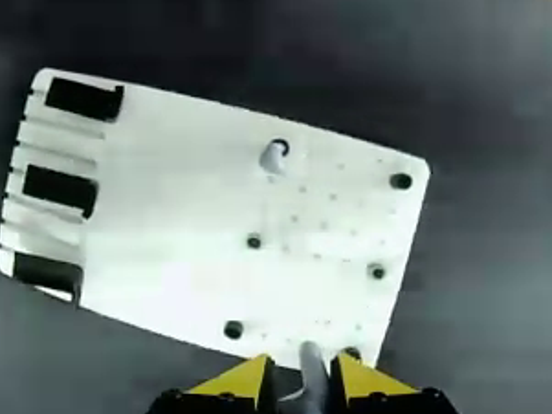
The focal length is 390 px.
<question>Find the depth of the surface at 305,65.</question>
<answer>0.252 m</answer>
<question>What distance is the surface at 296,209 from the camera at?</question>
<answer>0.246 m</answer>
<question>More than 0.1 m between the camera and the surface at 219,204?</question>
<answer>yep</answer>
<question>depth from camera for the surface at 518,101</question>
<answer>0.250 m</answer>
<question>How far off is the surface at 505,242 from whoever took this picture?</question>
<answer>0.252 m</answer>
